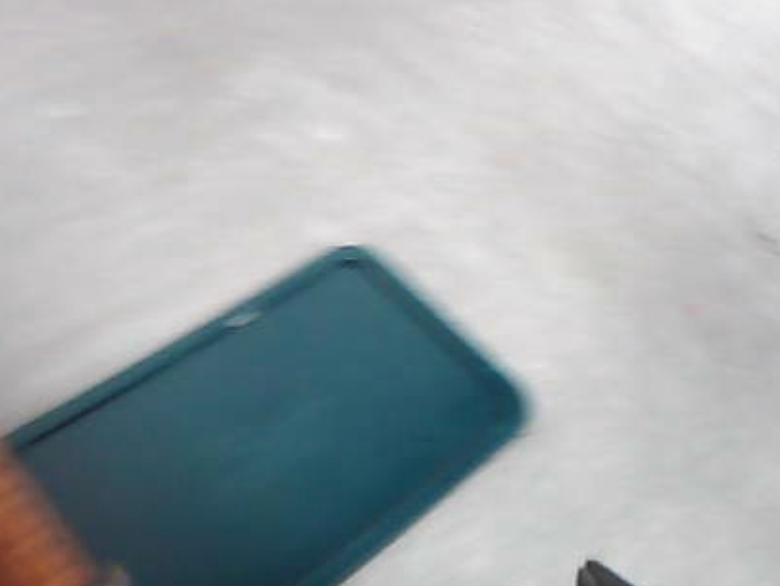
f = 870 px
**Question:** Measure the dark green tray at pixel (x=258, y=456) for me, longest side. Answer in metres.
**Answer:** About 0.236 meters.

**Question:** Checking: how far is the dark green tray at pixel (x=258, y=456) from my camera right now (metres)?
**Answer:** About 0.464 meters.

